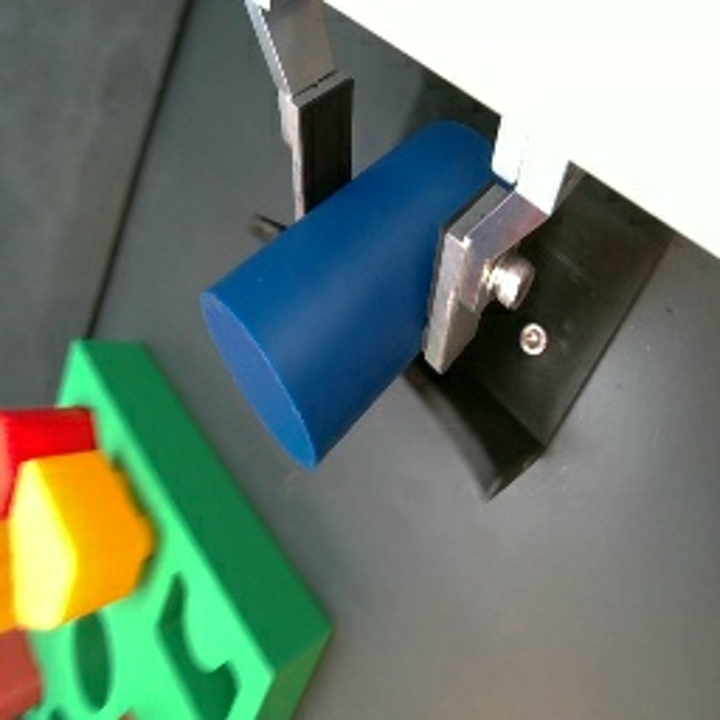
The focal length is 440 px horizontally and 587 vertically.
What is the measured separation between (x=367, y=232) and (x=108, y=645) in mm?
323

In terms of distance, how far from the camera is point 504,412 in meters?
0.182

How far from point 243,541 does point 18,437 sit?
140 mm

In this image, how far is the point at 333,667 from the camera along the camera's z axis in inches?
9.62

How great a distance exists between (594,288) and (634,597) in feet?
0.297

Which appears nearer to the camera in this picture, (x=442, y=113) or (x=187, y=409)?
(x=442, y=113)

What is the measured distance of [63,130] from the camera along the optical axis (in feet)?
1.087

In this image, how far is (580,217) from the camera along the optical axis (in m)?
0.173

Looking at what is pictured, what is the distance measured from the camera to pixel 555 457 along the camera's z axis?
184 mm

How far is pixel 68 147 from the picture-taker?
336mm

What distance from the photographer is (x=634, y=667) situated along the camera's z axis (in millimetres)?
167

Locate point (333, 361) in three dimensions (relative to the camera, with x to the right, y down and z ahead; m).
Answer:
(-0.005, 0.000, 0.127)

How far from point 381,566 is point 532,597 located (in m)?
0.075

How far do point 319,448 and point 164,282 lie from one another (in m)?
0.253

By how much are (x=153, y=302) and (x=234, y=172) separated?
0.109 m

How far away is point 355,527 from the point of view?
23.8 centimetres

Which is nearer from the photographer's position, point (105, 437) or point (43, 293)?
point (105, 437)

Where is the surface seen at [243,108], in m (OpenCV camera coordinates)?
(-0.072, -0.127, 0.291)

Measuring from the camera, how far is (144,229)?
350 mm

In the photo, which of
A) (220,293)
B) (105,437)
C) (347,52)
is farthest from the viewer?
(105,437)

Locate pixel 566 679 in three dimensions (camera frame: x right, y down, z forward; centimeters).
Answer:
(8.9, 9.8, 18.0)

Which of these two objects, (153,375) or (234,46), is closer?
(234,46)

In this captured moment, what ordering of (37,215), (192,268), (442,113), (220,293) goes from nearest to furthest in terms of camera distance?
(220,293) → (442,113) → (192,268) → (37,215)
